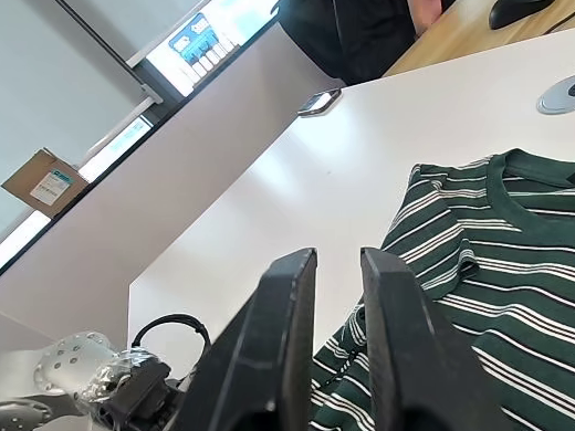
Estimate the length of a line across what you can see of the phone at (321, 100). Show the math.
True span: about 9.0 cm
Opposite edges: (306, 116), (332, 89)
Span in the image = sqrt((332 - 306)^2 + (116 - 89)^2) = 37 px
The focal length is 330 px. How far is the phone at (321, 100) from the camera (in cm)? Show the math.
Distance = focal length * true span / span in the image = 330 * 9.0 / 37 = 80.3 cm
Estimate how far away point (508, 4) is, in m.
0.498
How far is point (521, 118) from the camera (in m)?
0.329
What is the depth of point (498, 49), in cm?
44.9
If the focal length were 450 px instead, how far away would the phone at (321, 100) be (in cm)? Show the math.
Distance = focal length * true span / span in the image = 450 * 9.0 / 37 = 109.5 cm
